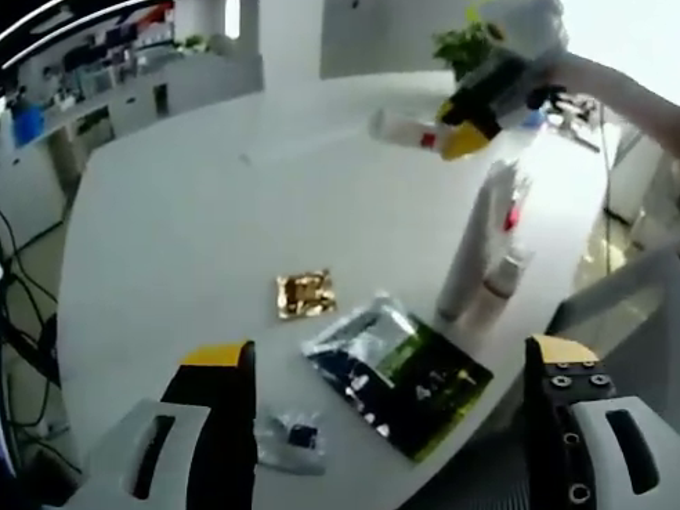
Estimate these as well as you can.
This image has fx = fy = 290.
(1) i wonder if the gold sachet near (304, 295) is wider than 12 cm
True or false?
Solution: false
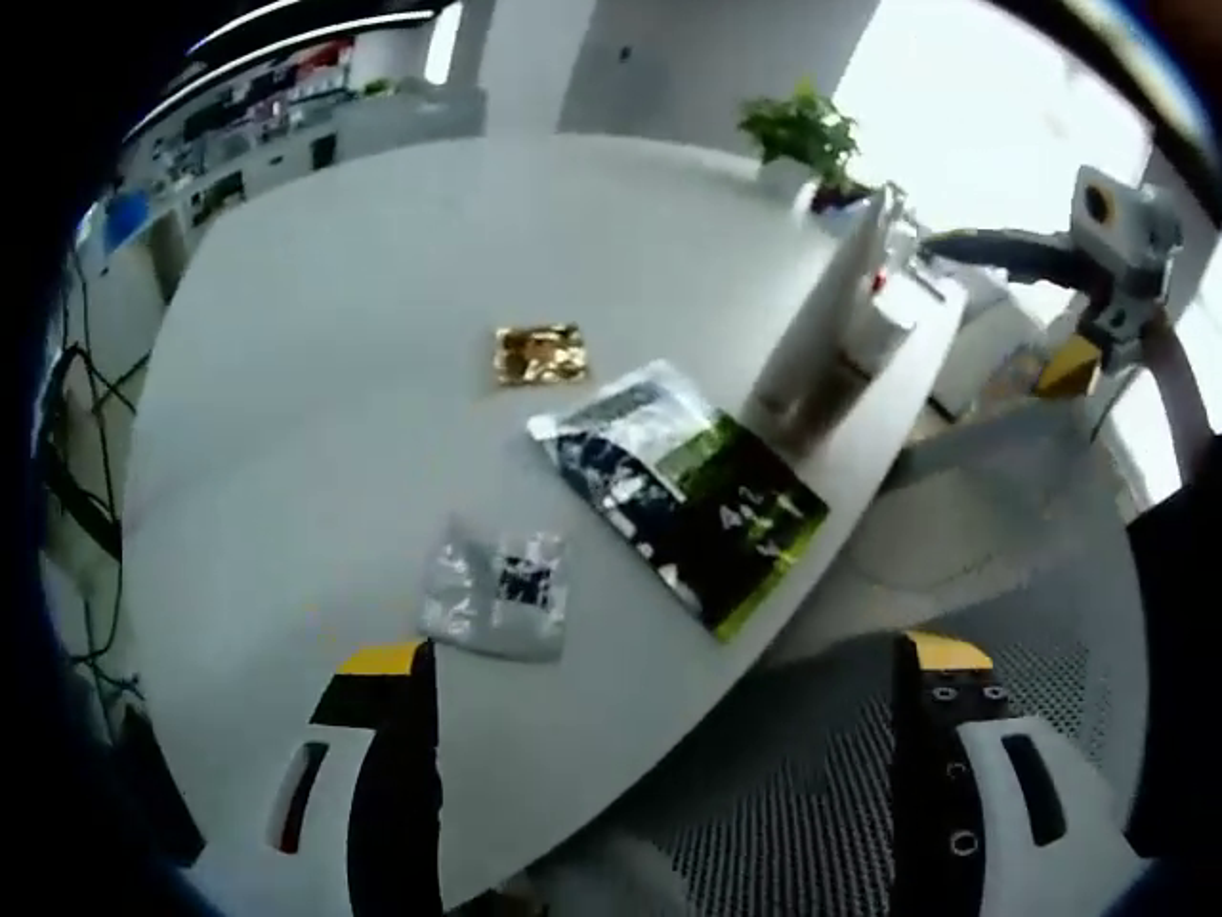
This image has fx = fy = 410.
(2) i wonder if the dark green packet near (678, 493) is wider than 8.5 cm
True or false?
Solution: true
